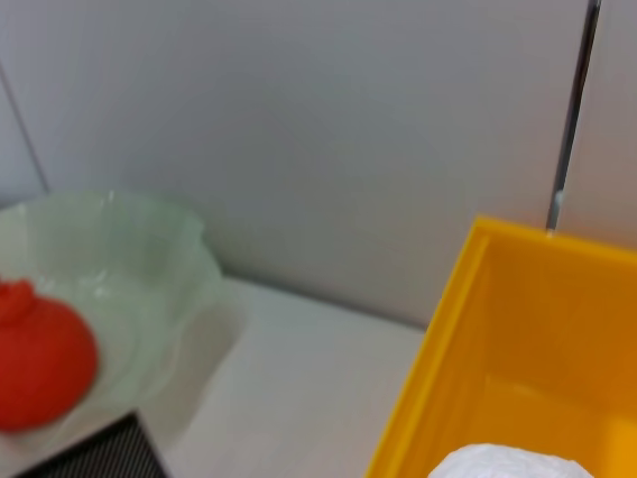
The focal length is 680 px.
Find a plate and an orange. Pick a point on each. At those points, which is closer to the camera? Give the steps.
Plate: pixel (142, 264), depth ≈ 49.7 cm
Orange: pixel (26, 355), depth ≈ 39.5 cm
Depths: 39.5 < 49.7
Closer: orange
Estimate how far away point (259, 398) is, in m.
0.425
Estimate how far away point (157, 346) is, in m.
0.456
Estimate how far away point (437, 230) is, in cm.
42.1
